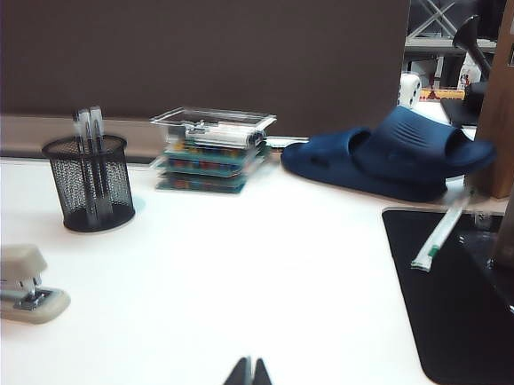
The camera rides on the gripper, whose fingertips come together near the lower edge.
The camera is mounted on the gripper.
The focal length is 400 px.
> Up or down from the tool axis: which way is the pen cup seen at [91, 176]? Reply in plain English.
Move the gripper down.
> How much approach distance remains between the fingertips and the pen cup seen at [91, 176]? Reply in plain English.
34.6 cm ahead.
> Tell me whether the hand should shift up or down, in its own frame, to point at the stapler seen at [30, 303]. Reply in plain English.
Go down.
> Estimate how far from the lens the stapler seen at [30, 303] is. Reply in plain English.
Its depth is about 35.0 cm.
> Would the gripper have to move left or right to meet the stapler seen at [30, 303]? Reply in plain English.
I'd say left.
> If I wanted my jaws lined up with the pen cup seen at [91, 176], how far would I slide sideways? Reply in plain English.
Around 22.2 cm to the left.
